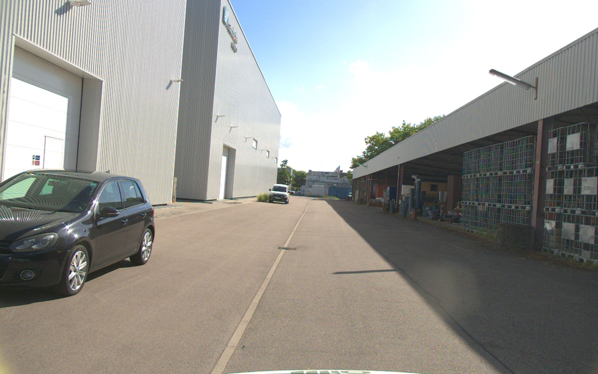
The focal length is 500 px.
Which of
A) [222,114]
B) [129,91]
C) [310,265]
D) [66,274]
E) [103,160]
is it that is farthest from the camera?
[222,114]

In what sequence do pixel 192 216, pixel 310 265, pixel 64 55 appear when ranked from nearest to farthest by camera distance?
pixel 310 265
pixel 64 55
pixel 192 216

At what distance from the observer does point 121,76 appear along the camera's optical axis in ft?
61.1

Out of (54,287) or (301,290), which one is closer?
(54,287)

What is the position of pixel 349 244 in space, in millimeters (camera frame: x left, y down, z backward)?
(-1347, 1700, -14840)

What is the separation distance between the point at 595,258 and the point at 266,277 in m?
8.65

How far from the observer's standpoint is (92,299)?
20.1 ft

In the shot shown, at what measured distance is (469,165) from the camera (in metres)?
22.5

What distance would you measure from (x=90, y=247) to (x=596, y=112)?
831 inches

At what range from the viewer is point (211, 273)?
343 inches

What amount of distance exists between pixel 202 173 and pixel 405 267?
2635cm

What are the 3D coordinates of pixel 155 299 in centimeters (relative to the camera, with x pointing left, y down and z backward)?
(190, 140, -643)

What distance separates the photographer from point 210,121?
1378 inches

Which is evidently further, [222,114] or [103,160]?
[222,114]

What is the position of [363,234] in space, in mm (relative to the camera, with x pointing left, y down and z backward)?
(-2152, 1754, -18208)

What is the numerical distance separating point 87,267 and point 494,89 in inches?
693

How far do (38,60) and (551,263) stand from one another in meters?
14.9

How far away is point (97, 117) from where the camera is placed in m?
17.1

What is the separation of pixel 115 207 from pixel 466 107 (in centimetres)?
1973

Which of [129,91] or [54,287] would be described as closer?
[54,287]

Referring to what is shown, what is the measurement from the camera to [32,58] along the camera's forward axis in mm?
14104

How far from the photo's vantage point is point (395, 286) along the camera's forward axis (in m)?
8.16

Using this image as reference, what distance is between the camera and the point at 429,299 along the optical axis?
285 inches
